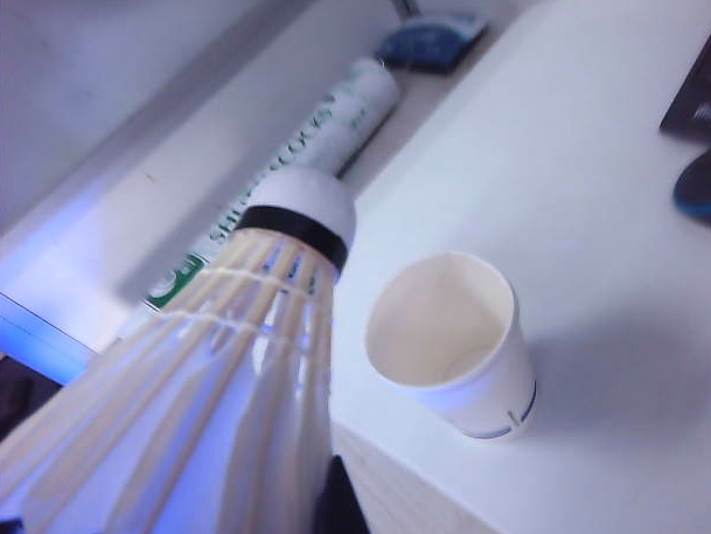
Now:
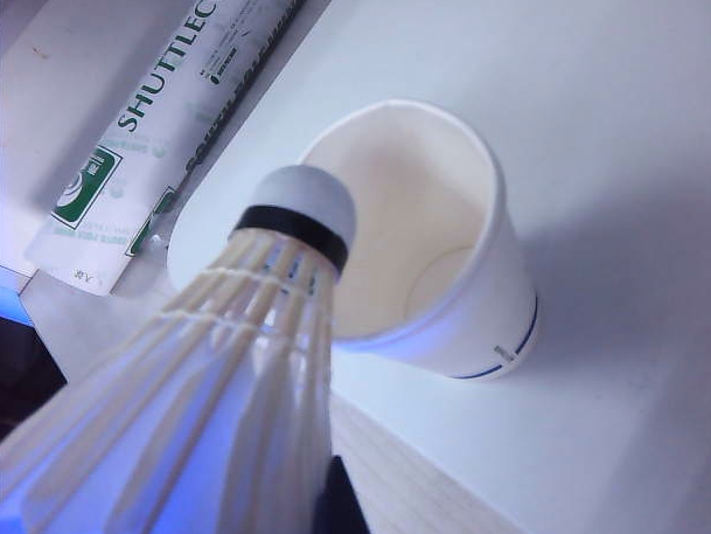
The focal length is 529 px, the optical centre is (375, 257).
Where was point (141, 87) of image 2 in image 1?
[232, 211]
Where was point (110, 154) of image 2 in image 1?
[200, 259]
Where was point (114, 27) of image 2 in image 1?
[209, 163]
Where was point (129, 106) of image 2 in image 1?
[220, 225]
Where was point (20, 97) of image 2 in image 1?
[129, 209]
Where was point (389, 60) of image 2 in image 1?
[430, 210]
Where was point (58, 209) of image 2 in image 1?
[152, 299]
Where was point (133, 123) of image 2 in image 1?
[222, 237]
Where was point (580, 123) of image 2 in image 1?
[567, 267]
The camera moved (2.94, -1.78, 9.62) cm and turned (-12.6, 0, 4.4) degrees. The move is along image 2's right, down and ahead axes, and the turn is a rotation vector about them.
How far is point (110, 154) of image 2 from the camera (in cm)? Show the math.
Same point in image 1: (200, 259)
Lens distortion: small
Without the rotation = (200, 259) rotated by (12.6, 0, -4.4) degrees = (192, 155)
Shift in x = 192 − 110 = 82 px
Pixels from centre = 192 − 375 = -183 px
Depth = (focal length × move right − pixels from centre × move ahead) ÷ shift = (529 × 2.94 − (-183) × 9.62) ÷ 82 = (1555.26 − (-1760.46)) ÷ 82 = 3315.72 ÷ 82 = 40.4 cm
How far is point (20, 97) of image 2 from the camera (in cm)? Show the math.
Same point in image 1: (129, 209)
Lens distortion: small
Without the rotation = (129, 209) rotated by (12.6, 0, -4.4) degrees = (111, 108)
Shift in x = 111 − 20 = 91 px
Pixels from centre = 111 − 375 = -264 px
Depth = (focal length × move right − pixels from centre × move ahead) ÷ shift = (529 × 2.94 − (-264) × 9.62) ÷ 91 = (1555.26 − (-2539.68)) ÷ 91 = 4094.94 ÷ 91 = 45.0 cm
